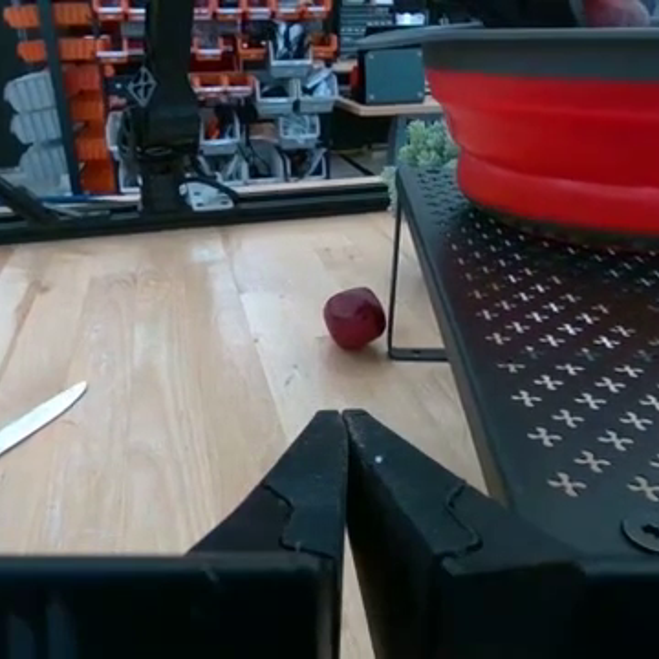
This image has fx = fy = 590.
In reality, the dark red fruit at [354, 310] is 4.1 cm wide.
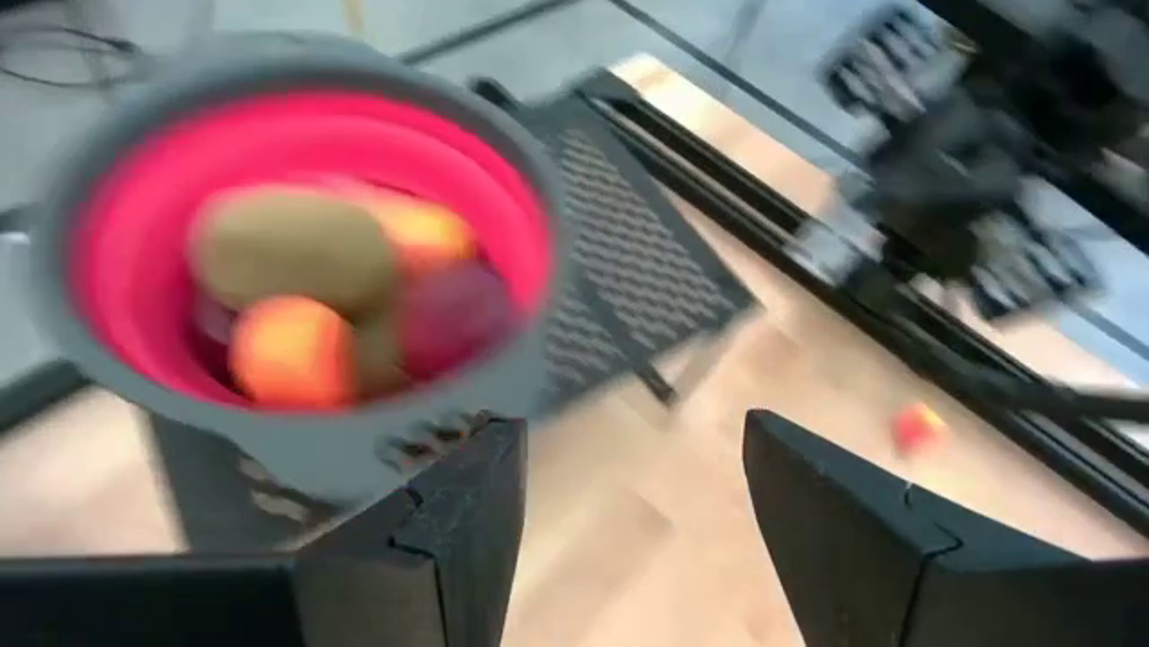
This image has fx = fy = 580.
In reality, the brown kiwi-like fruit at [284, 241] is 4.1 cm wide.
